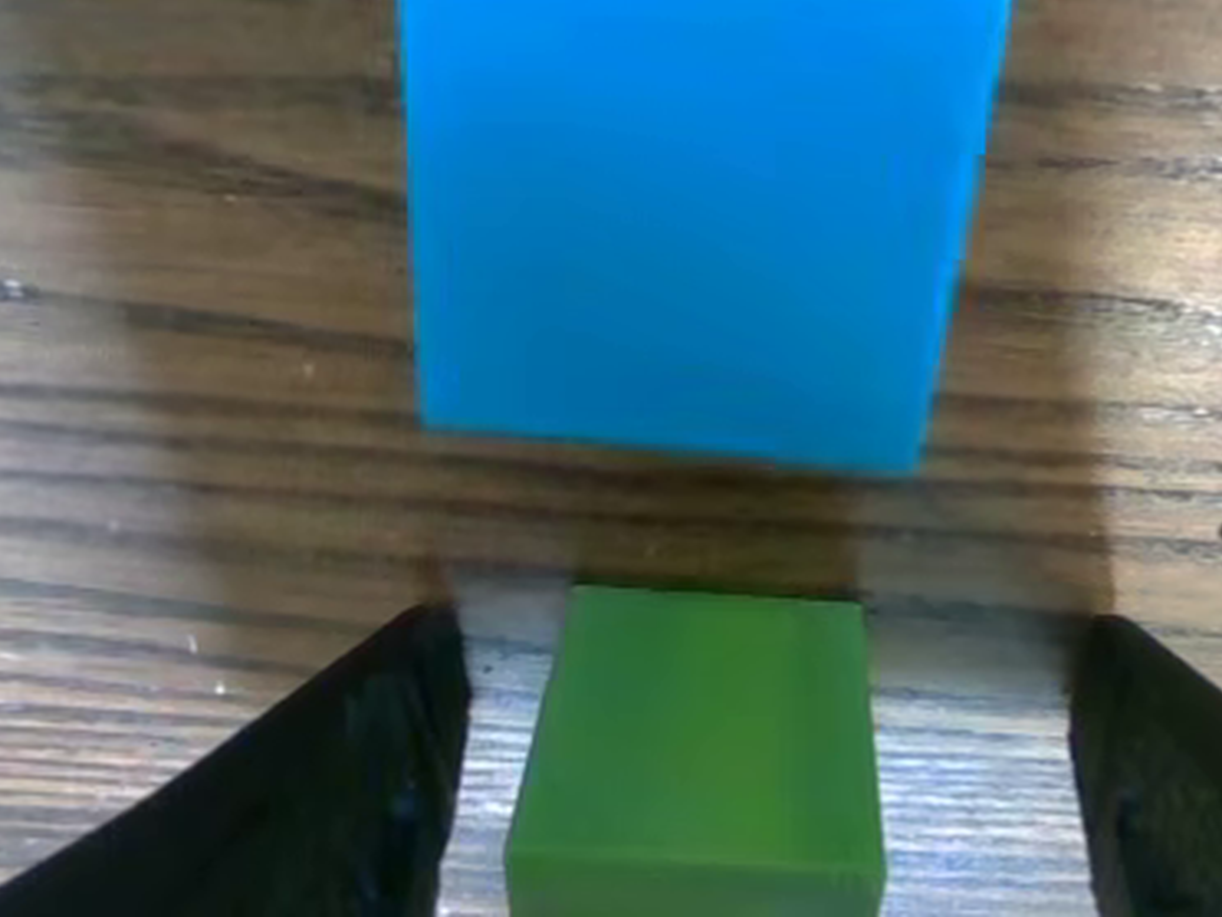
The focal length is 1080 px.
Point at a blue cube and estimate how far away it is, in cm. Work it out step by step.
Pixel: (704, 41)
Edges: (408, 129), (973, 187)
Apparent size = √((973 - 408)² + (187 - 129)²) = 568 px
Physical size ≈ 2.7 cm
Distance = focal length · physical size / apparent size = 1080 · 2.7 / 568 = 5.1 cm
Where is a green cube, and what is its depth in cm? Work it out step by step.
Pixel: (698, 790)
Edges: (530, 752), (872, 752)
Apparent size = 872 - 530 = 342 px
Physical size ≈ 2.5 cm
Distance = focal length · physical size / apparent size = 1080 · 2.5 / 342 = 7.9 cm
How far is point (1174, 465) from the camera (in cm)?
8.8
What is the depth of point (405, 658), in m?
0.08
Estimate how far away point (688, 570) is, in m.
0.09
